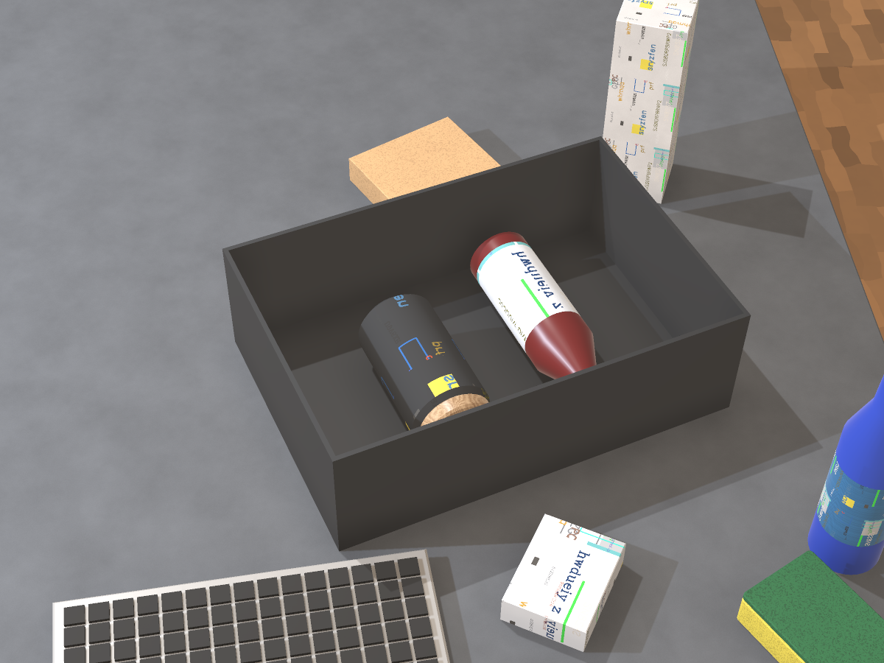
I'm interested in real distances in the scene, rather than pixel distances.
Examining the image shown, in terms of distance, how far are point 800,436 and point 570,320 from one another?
9.00 inches

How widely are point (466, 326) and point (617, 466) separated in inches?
8.23

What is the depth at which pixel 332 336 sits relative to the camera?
1370 millimetres

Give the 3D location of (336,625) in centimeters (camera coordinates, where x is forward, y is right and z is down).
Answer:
(113.9, -8.3, 23.0)

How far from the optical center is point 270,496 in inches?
49.04

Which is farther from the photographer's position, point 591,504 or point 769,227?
point 769,227

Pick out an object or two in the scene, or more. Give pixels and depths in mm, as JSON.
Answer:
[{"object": "box", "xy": [563, 582], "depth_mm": 1154}]

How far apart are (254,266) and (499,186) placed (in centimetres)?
24.4

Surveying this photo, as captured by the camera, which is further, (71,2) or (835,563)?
(71,2)

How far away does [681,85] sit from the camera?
4.622ft

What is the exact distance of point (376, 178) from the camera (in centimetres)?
148.3

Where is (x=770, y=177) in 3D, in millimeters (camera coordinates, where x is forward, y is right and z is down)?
(1537, 346, -163)

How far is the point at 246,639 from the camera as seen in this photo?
1.130 m

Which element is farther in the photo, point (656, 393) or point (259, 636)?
point (656, 393)

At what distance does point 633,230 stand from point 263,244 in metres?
0.351

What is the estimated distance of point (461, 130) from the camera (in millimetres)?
1537

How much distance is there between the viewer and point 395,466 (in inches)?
45.65

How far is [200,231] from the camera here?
1.471 metres
